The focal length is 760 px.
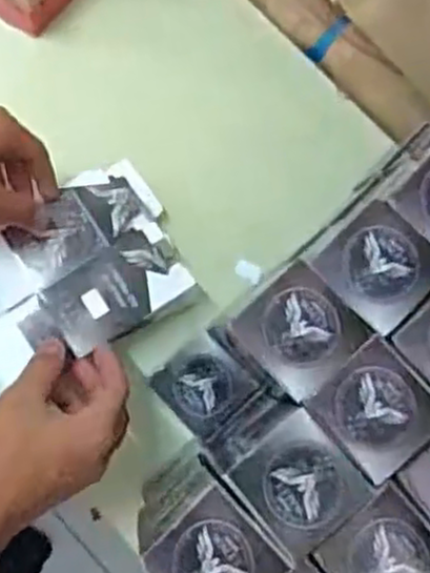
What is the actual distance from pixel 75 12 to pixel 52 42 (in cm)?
3.4

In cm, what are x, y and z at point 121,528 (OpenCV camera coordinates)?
(-15.9, 39.6, 130.6)

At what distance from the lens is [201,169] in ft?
2.288

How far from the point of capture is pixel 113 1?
2.152ft

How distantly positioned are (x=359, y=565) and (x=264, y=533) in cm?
5.2

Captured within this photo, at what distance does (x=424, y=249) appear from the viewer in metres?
0.462

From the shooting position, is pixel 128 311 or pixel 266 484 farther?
pixel 128 311

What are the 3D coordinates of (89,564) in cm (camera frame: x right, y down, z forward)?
(-21.2, 45.6, 130.9)

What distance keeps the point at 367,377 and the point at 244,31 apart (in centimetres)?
35.8

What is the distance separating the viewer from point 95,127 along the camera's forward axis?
0.685 meters

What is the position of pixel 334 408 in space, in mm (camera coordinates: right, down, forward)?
(64, 66, 443)

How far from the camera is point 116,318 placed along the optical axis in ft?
1.887

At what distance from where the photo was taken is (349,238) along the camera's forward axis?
459 millimetres

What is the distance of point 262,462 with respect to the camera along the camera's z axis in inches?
17.16

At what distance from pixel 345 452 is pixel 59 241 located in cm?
26.7

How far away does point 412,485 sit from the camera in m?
0.447

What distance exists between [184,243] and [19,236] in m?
0.180

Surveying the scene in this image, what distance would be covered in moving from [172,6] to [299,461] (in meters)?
0.415

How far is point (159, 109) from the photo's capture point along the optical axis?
681mm
